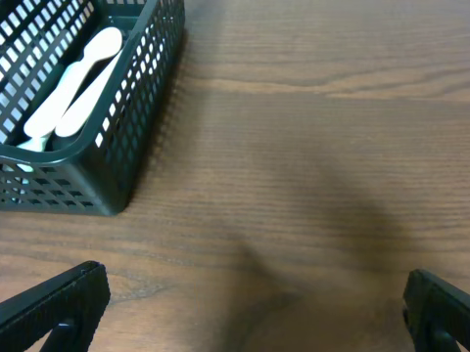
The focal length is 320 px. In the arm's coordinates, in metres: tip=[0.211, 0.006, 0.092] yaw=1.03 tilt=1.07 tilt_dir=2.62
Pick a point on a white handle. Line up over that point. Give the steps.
White handle: at (72, 121)
Going straight down, the gripper lands at: (261, 346)
Offset right in the picture ≈ -0.164 m
Offset up in the picture ≈ 0.171 m
Picture right, in the arm's axes = (cos(yaw), sin(yaw)) = (cos(1.03), sin(1.03)) = (0.515, 0.857)
Picture up, in the arm's axes = (-sin(yaw), cos(yaw)) = (-0.857, 0.515)
Move = offset right × picture right + offset up × picture up = -0.164 × (0.515, 0.857) + 0.171 × (-0.857, 0.515) = (-0.231, -0.052) m
Goal = tip + move = (0.211, 0.006) + (-0.231, -0.052) = (-0.020, -0.046) m
Distance to move = √((-0.231)² + (-0.052)²) = 0.237 m
Lined up to begin with (within 0.02 m)? 0.237 ≥ 0.02, so no
